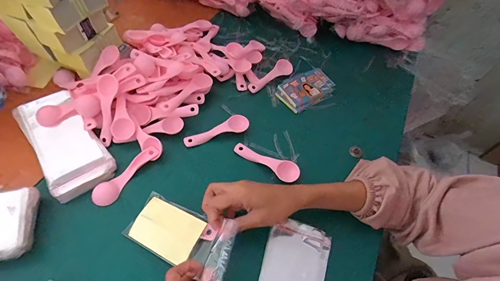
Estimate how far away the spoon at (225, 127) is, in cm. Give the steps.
Edge pixels: (183, 140), (249, 121)
Actual span parallel to the image plane ≈ 11.8 cm
Apparent span = √((249 − 183)² + (140 − 121)²) = 69 px
Focal length ≈ 280 px
Distance from the camera = focal length × actual span / apparent span = 280 × 11.8 / 69 = 47.9 cm
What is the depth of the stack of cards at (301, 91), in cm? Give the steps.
Edge pixels: (281, 101), (327, 76)
Actual span parallel to the image plane ≈ 10.6 cm
Apparent span = √((327 − 281)² + (101 − 76)²) = 52 px
Distance from the camera = focal length × actual span / apparent span = 280 × 10.6 / 52 = 57.1 cm
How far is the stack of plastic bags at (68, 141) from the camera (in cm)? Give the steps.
Edge pixels: (40, 97), (89, 189)
Actual span parallel to the image plane ≈ 16.3 cm
Apparent span = √((89 − 40)² + (189 − 97)²) = 104 px
Distance from the camera = focal length × actual span / apparent span = 280 × 16.3 / 104 = 43.9 cm
